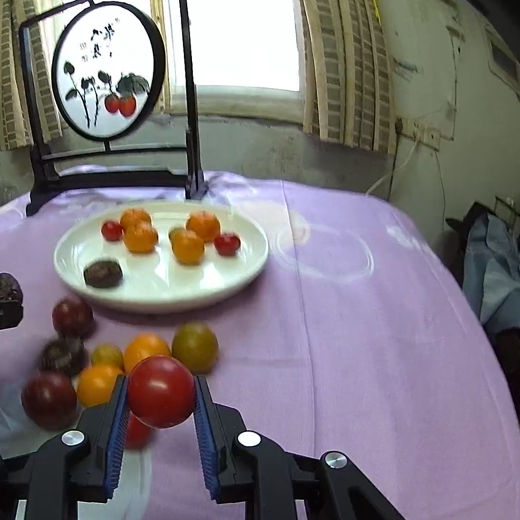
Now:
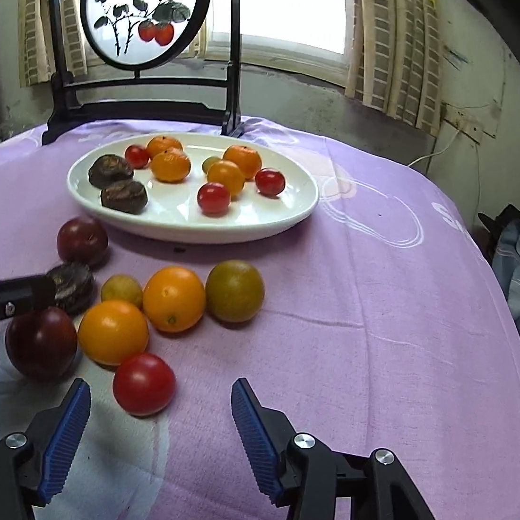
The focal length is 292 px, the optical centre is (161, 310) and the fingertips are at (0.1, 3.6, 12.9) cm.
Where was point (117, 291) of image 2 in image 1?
[103, 357]
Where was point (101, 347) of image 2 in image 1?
[94, 402]
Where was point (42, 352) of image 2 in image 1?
[50, 408]
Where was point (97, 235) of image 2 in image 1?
[84, 311]
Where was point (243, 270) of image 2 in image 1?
[199, 331]
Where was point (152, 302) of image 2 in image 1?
[130, 363]
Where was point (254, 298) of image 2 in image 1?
[209, 352]
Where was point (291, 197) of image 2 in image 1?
[245, 256]
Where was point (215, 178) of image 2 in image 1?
[179, 248]
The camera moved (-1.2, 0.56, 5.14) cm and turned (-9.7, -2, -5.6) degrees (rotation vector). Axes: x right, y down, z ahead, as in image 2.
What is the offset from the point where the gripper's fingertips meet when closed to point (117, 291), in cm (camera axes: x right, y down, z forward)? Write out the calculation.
Same point in image 1: (103, 357)
Lens distortion: too large to triangulate
Depth ~ 17.1 cm
Right of the camera = (x - centre x) * depth / focal length = (117 - 161) * 17.1 / 292 = -2.6 cm
Down from the camera = (y - centre y) * depth / focal length = (291 - 310) * 17.1 / 292 = -1.1 cm
Offset = (right, down, depth) - fingertips = (-2.6, -1.1, 17.1) - (0.1, 3.6, 12.9) = (-2.7, -4.7, 4.2) cm
Between the fingers? no
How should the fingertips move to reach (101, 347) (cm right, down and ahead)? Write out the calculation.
Same point in image 1: (94, 402)
Lens distortion: small
Corrected for the turn = (94, 402) rotated by (9.7, 2, 5.6) degrees = (101, 343)
Disparity in y = 343 - 347 = -4 px, too small to triangulate
Depth ~ 14.3 cm
Right of the camera = (x - centre x) * depth / focal length = (101 - 161) * 14.3 / 292 = -2.9 cm
Down from the camera = (y - centre y) * depth / focal length = (347 - 310) * 14.3 / 292 = 1.8 cm
Offset = (right, down, depth) - fingertips = (-2.9, 1.8, 14.3) - (0.1, 3.6, 12.9) = (-3.0, -1.8, 1.4) cm
Between the fingers? no
